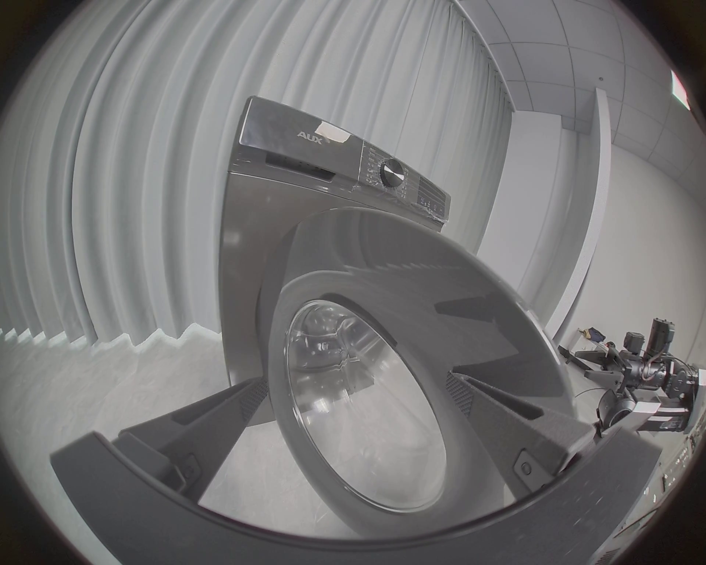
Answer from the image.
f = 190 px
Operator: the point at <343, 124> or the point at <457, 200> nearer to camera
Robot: It's the point at <343, 124>.
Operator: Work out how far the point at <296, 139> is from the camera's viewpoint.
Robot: Looks like 24.7 cm.
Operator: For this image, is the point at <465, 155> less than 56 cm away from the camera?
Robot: no
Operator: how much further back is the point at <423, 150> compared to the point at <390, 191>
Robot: The point at <423, 150> is 66.5 cm farther back.
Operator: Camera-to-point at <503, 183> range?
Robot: Maybe 184.5 cm.
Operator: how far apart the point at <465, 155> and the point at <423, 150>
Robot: approx 63.0 cm
